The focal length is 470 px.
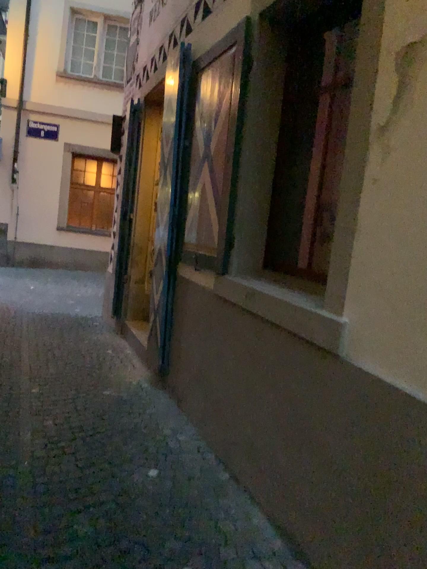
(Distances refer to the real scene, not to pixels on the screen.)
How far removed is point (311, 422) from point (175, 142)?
2.53 m

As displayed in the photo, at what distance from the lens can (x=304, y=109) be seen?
276 centimetres

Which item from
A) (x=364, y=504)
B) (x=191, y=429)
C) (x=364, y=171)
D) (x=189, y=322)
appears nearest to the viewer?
(x=364, y=504)

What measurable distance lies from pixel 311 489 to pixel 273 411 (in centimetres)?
42

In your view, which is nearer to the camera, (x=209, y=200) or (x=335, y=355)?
(x=335, y=355)

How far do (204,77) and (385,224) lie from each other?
6.96 ft

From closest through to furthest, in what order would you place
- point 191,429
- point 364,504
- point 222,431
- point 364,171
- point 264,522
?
1. point 364,504
2. point 364,171
3. point 264,522
4. point 222,431
5. point 191,429

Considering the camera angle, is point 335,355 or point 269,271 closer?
point 335,355

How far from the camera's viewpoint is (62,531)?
2.03 m

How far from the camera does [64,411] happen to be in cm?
331

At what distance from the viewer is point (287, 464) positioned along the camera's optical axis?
84.6 inches

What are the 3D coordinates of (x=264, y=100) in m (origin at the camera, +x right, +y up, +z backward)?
(0.30, 1.04, -2.76)

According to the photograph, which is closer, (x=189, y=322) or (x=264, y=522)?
(x=264, y=522)

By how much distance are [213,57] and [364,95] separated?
1.65 meters

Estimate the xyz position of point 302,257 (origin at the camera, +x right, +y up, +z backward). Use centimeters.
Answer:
(50, 11, -265)

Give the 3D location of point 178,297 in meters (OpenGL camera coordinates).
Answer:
(-0.27, -0.15, -3.71)

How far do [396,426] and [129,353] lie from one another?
3.70 metres

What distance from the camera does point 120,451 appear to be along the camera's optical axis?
9.14ft

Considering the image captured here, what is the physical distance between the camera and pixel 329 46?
2375 millimetres

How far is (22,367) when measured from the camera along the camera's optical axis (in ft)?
13.6

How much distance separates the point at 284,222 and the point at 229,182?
0.43 m

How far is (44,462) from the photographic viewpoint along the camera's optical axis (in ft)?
8.46

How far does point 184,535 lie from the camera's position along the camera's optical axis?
2.07m
